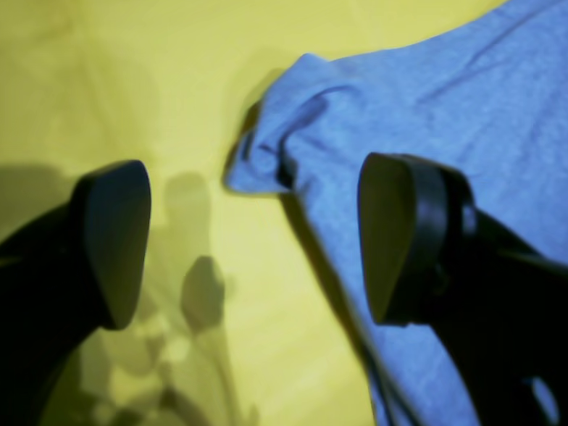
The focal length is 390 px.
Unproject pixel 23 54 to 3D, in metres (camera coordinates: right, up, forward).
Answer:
(-0.167, 0.102, 0.244)

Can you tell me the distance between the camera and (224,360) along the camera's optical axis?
0.786 ft

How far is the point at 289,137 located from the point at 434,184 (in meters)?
0.196

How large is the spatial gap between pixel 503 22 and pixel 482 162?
5.46 inches

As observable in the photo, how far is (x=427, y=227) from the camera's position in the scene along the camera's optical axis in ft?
0.239

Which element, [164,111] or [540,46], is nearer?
[164,111]

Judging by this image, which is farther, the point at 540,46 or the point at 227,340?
the point at 540,46

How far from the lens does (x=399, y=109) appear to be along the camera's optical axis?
325 millimetres

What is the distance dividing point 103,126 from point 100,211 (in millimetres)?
199

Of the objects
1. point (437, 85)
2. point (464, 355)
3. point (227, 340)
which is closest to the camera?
point (464, 355)

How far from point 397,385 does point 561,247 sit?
0.220 metres

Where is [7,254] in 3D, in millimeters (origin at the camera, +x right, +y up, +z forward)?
(-46, -7, 63)

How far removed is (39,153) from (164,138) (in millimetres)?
76

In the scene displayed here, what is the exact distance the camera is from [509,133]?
0.368 m

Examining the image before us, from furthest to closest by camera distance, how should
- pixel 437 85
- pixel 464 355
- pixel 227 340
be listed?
pixel 437 85, pixel 227 340, pixel 464 355

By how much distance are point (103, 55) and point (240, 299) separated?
187 mm

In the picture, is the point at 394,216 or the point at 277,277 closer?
the point at 394,216

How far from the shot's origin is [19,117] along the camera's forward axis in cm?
23.4

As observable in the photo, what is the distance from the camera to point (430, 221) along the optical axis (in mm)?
73

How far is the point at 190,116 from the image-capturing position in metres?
0.268

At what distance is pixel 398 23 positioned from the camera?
0.347m

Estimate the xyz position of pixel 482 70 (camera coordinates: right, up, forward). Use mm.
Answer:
(180, 129, 368)

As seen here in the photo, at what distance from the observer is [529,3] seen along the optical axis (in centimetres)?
38.4
